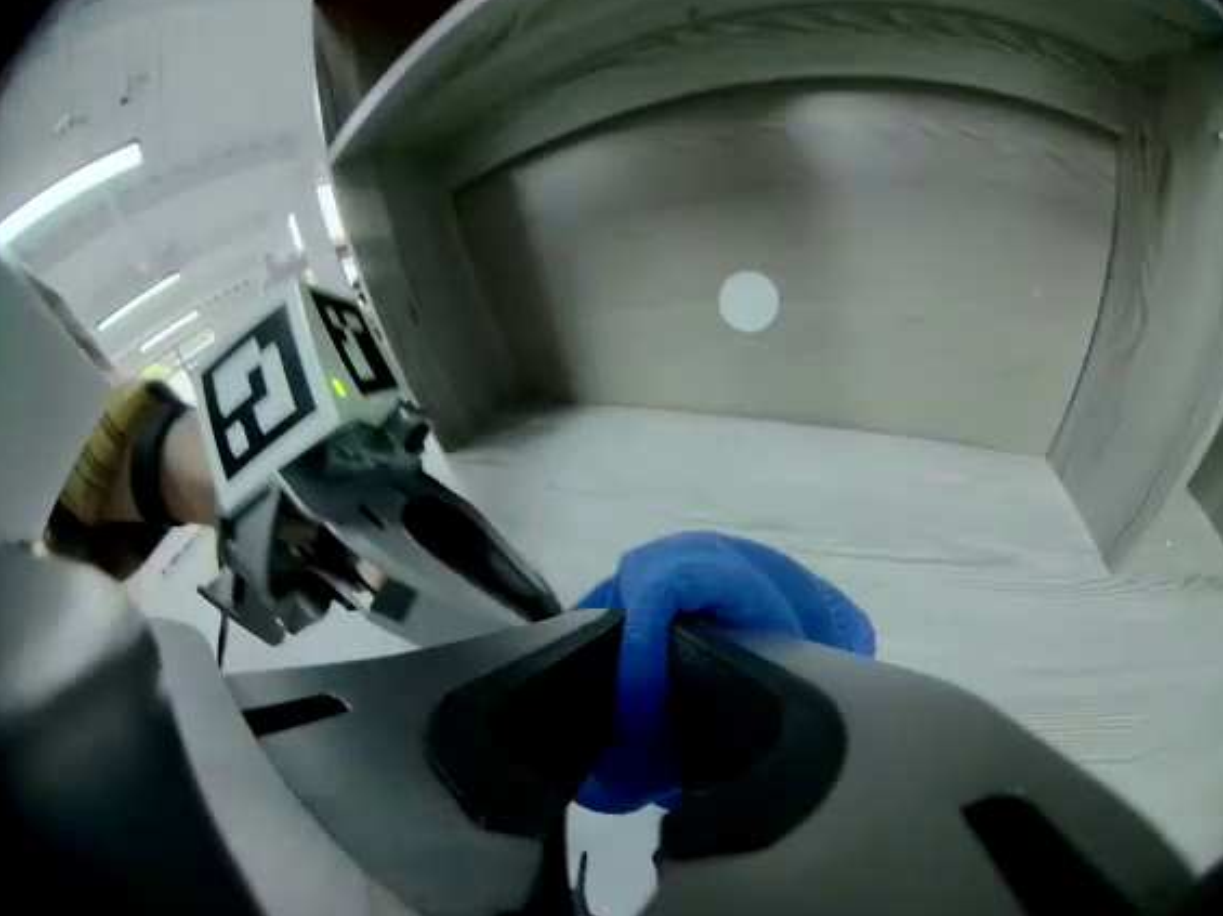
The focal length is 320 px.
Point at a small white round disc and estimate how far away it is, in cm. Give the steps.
Position in the image: (750, 304)
Edges: (719, 302), (778, 302)
Size in the image = 778 - 719 = 59 px
True size: about 4.8 cm
Distance from the camera = focal length * true size / size in the image = 320 * 4.8 / 59 = 26.0 cm
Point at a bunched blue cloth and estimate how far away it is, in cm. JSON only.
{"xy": [724, 585], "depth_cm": 9.7}
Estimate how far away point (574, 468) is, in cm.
28.6
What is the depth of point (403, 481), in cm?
14.0
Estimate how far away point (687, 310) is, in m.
0.279
